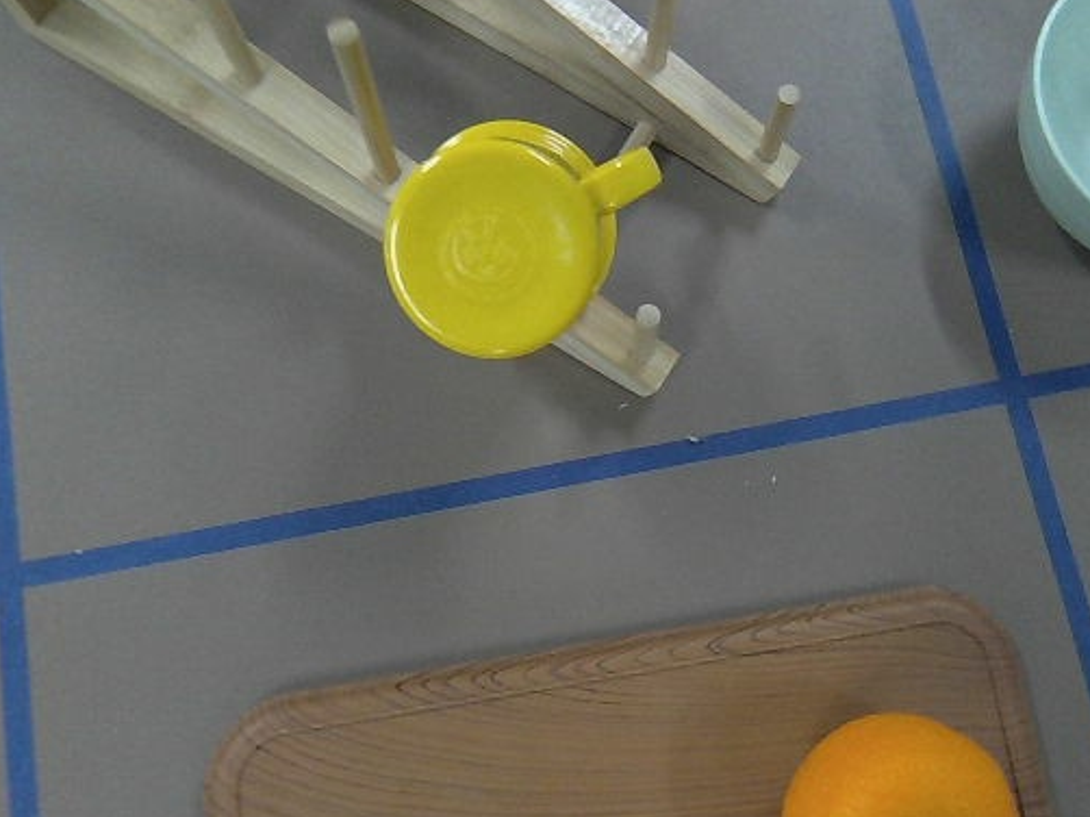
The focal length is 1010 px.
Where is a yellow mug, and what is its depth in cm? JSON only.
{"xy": [502, 224], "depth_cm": 30.4}
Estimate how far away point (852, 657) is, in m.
0.38
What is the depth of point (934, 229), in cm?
43.1
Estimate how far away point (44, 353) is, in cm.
39.5
